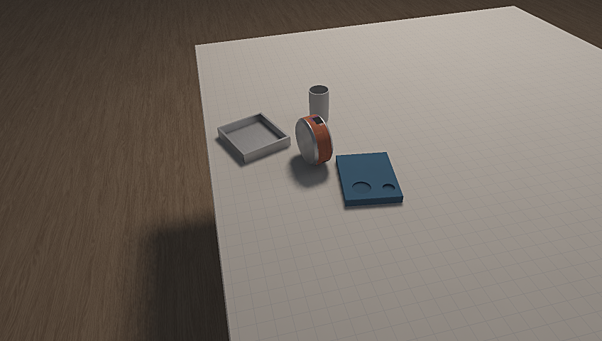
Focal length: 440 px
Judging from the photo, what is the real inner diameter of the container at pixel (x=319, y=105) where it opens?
approximately 3.7 cm
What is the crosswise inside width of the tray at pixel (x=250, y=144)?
approximately 8.9 cm
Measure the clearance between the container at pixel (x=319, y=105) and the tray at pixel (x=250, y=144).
approximately 7.8 cm
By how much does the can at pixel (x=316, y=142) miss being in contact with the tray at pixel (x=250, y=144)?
approximately 2.3 cm
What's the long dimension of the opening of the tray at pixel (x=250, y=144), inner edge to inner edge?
approximately 10.2 cm
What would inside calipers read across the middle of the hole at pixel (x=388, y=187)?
approximately 2.0 cm
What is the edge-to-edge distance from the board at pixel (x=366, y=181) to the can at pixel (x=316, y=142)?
approximately 1.2 cm
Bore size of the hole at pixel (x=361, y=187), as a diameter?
approximately 3.0 cm
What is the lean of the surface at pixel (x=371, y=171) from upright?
approximately 90°
